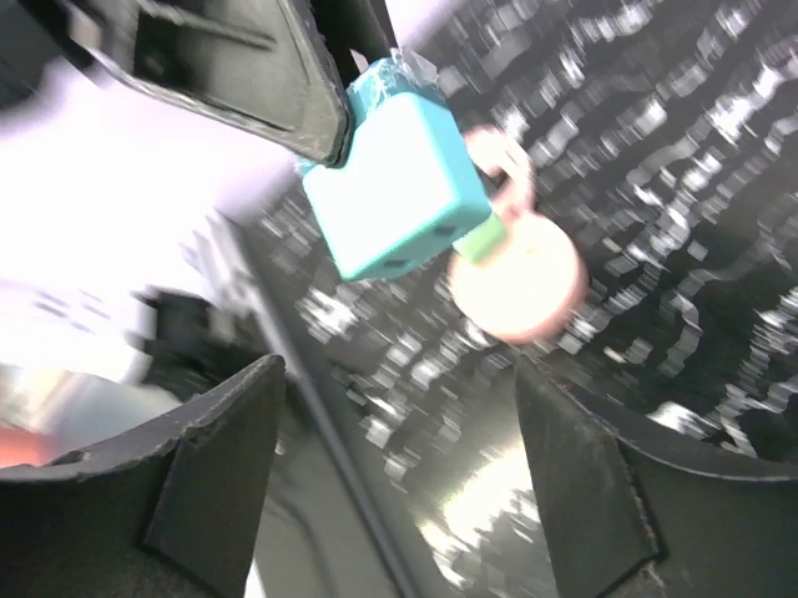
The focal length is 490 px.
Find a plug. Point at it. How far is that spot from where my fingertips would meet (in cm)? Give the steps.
Where the fingertips would meet: at (398, 368), depth ≈ 14.9 cm
Plug: at (393, 187), depth ≈ 12.1 cm
Ahead = object depth − fingertip depth = 12.1 − 14.9 = -2.8 cm
Right of the fingertips ≈ -0.1 cm
Down from the fingertips ≈ -4.8 cm
Distance = √(ahead² + right² + down²) = √((-2.8)² + (-0.1)² + (-4.8)²) = 5.6 cm
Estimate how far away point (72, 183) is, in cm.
61.0
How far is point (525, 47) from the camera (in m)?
0.527
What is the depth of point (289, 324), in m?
0.558
